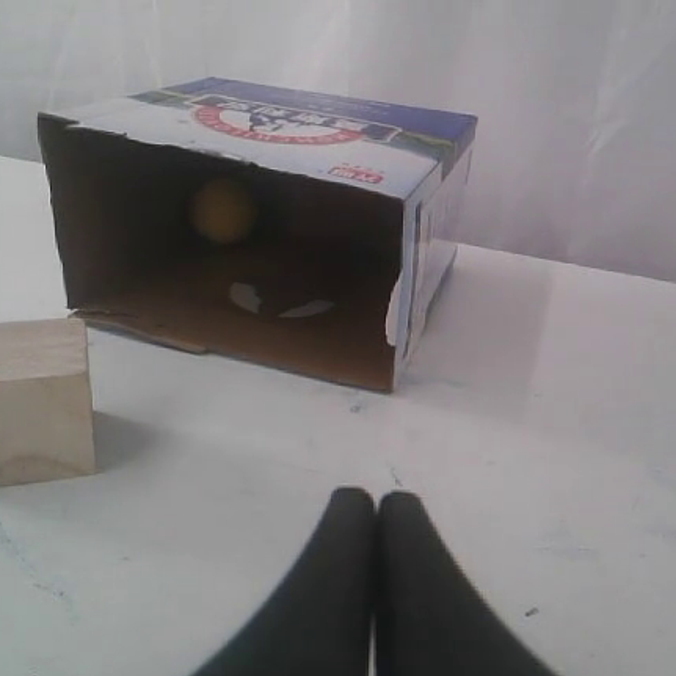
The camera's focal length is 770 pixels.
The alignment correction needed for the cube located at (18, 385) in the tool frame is 6.5 inches to the left and 2.9 inches down.
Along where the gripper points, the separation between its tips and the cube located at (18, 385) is 9.3 inches.
